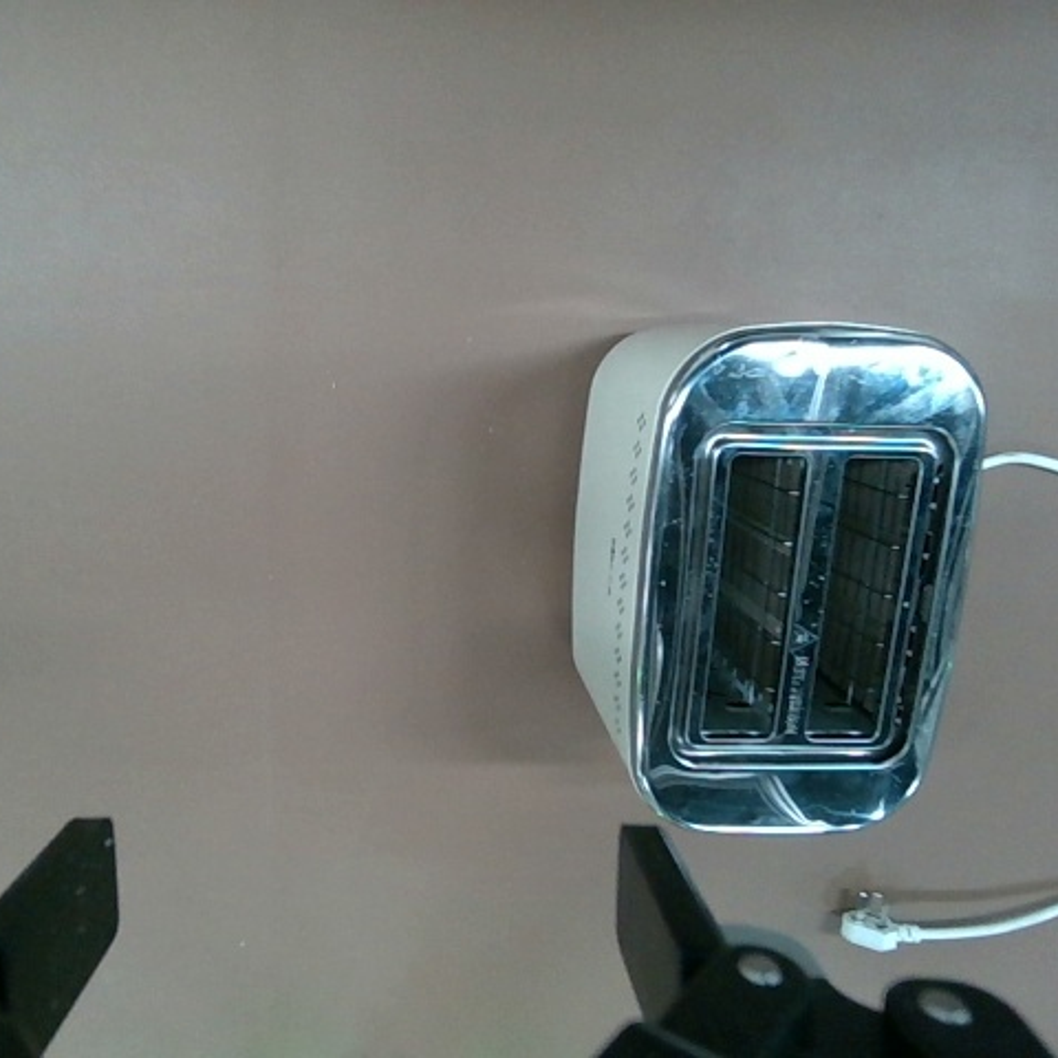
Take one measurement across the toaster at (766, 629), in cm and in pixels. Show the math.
Real size ≈ 24.1 cm
Edge pixels: (748, 829), (794, 324)
Apparent size = sqrt((794 - 748)^2 + (829 - 324)^2) = 507 px
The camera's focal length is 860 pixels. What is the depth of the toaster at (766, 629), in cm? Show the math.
Depth = focal length * real size / apparent size = 860 * 24.1 / 507 = 40.9 cm
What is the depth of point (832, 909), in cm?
64.4
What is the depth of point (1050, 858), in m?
0.639
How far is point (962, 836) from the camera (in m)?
0.632
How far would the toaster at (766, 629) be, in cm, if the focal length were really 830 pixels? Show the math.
Depth = focal length * real size / apparent size = 830 * 24.1 / 507 = 39.5 cm
